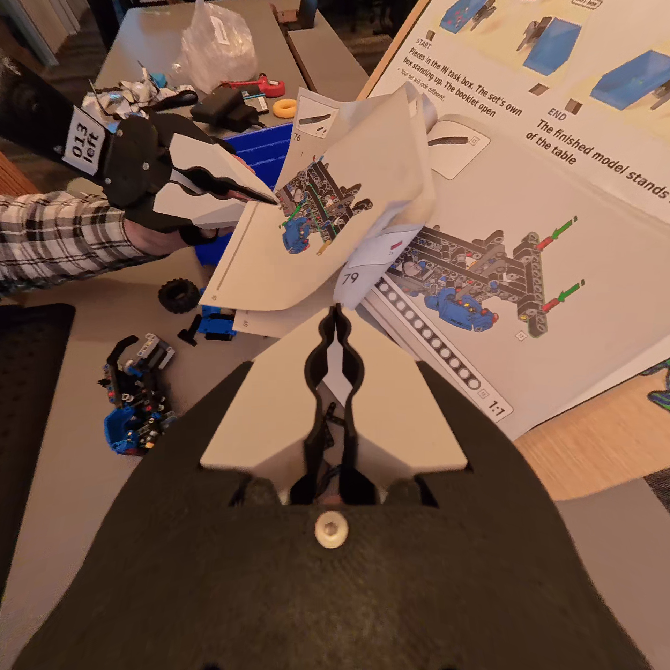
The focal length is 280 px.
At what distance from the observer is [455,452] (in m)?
0.067

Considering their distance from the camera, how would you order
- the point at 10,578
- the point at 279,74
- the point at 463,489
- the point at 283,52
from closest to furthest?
the point at 463,489 < the point at 10,578 < the point at 279,74 < the point at 283,52

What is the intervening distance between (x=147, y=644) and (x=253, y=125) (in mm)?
844

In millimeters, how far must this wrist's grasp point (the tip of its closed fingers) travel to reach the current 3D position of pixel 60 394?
441

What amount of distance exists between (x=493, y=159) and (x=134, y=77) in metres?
1.133

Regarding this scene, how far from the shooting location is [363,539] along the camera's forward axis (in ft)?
0.158

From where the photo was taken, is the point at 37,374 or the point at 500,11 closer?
the point at 500,11

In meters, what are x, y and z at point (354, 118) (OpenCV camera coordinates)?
(0.014, -0.159, 0.207)

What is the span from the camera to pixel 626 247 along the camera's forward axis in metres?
0.138

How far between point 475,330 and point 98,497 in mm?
423

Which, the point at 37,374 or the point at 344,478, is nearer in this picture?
the point at 344,478

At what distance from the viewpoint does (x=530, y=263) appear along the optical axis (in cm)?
15.6

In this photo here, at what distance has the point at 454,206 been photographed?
17.6cm

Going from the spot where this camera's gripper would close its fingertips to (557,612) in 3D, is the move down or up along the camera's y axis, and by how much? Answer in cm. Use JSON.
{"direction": "down", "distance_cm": 5.5}

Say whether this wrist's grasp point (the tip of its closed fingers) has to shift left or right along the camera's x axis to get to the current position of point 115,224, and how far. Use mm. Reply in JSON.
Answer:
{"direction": "left", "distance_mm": 247}

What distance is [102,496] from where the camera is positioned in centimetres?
31.7

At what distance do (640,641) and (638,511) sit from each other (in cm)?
11.1

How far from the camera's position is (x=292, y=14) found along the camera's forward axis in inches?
43.23

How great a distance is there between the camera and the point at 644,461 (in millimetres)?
137

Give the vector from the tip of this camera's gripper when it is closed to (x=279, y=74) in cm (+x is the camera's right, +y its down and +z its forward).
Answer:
(-16.1, -73.6, 65.7)

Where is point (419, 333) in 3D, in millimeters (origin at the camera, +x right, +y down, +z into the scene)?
(55, -1, 182)

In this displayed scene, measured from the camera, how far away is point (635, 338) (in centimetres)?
13.5

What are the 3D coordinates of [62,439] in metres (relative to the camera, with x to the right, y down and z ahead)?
(-0.337, 0.129, 0.348)

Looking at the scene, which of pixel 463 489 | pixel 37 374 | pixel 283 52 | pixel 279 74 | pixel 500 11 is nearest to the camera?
pixel 463 489

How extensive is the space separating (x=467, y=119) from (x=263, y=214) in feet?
0.498

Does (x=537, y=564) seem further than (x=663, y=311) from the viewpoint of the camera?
No

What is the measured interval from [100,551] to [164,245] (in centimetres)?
33.6
